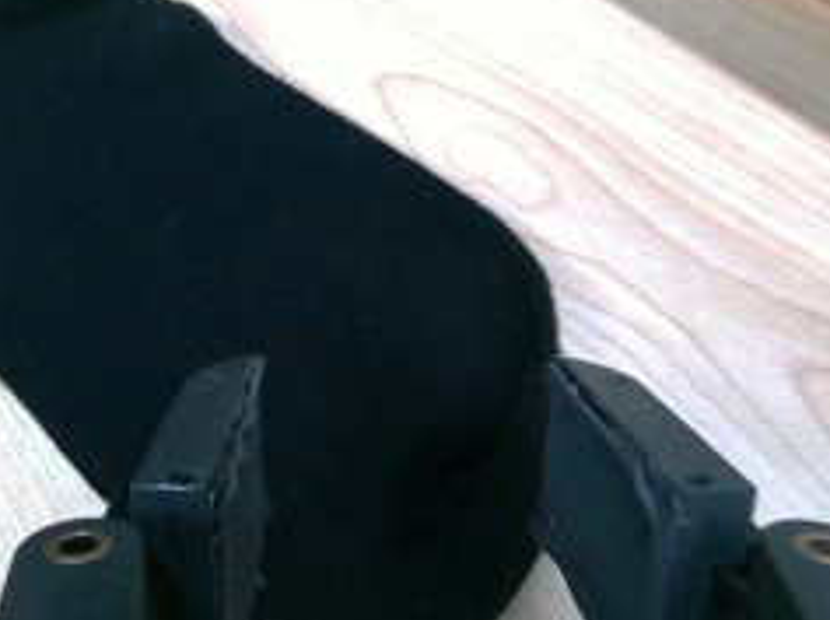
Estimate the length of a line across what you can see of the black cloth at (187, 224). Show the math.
Real size: about 8.2 cm
Endpoints: (32, 409), (296, 96)
Apparent size = sqrt((296 - 32)^2 + (409 - 96)^2) = 409 px
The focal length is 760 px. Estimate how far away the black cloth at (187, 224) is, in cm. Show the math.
Depth = focal length * real size / apparent size = 760 * 8.2 / 409 = 15.2 cm
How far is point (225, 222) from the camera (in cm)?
15.1
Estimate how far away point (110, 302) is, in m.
0.149
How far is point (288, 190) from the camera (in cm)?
15.1
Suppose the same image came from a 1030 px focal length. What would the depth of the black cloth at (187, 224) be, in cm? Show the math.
Depth = focal length * real size / apparent size = 1030 * 8.2 / 409 = 20.7 cm
